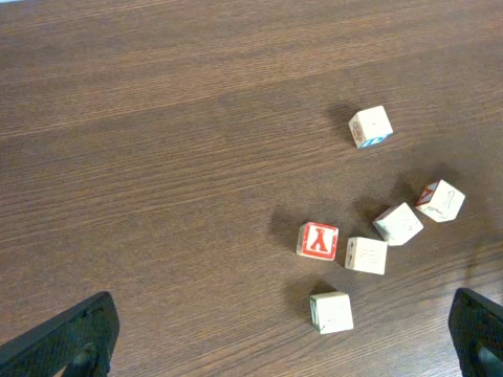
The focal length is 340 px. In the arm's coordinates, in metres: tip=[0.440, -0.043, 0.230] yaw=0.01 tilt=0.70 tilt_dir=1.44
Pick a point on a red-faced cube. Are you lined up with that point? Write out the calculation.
Red-faced cube: pixel (319, 235)
Spot straight below the gripper: (255, 280)
Error right in the picture ≈ 0.056 m
Error up in the picture ≈ 0.042 m
Picture right, in the arm's axes = (cos(yaw), sin(yaw)) = (cos(0.01), sin(0.01)) = (1.000, 0.010)
Picture up, in the arm's axes = (-sin(yaw), cos(yaw)) = (-0.010, 1.000)
Move = error right × picture right + error up × picture up = 0.056 × (1.000, 0.010) + 0.042 × (-0.010, 1.000) = (0.056, 0.043) m
Target = tip + move = (0.440, -0.043) + (0.056, 0.043) = (0.496, 0.000) m
Distance to move = √(0.056² + 0.043²) = 0.071 m
Lined up (within 0.02 m)? 0.071 ≥ 0.02, so no
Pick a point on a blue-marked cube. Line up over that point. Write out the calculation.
Blue-marked cube: pixel (370, 122)
Spot straight below the gripper: (255, 280)
Error right in the picture ≈ 0.110 m
Error up in the picture ≈ 0.158 m
Picture right, in the arm's axes = (cos(yaw), sin(yaw)) = (cos(0.01), sin(0.01)) = (1.000, 0.010)
Picture up, in the arm's axes = (-sin(yaw), cos(yaw)) = (-0.010, 1.000)
Move = error right × picture right + error up × picture up = 0.110 × (1.000, 0.010) + 0.158 × (-0.010, 1.000) = (0.108, 0.159) m
Target = tip + move = (0.440, -0.043) + (0.108, 0.159) = (0.548, 0.116) m
Distance to move = √(0.108² + 0.159²) = 0.192 m
Already lined up (within 0.02 m)? 0.192 ≥ 0.02, so no
